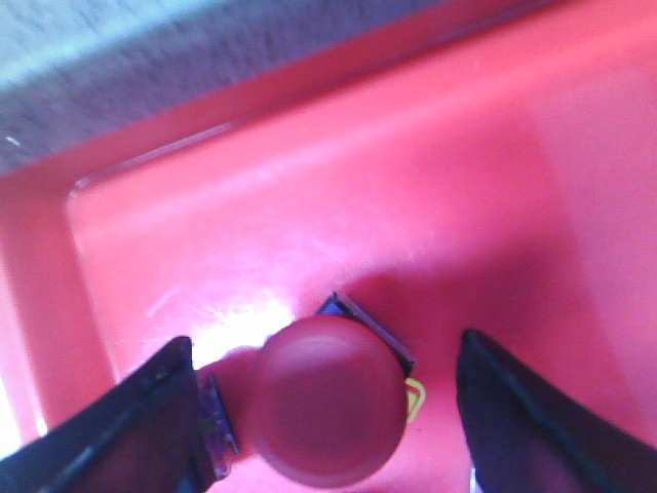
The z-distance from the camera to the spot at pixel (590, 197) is 0.182 m.
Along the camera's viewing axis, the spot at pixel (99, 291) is 0.204 m out.
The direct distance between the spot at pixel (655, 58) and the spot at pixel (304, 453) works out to 0.180 m.
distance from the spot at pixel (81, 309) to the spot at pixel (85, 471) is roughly 0.150 m
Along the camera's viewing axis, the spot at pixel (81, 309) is 0.200 m out.
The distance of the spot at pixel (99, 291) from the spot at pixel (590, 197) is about 0.190 m.
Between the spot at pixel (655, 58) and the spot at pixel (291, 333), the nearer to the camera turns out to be the spot at pixel (291, 333).
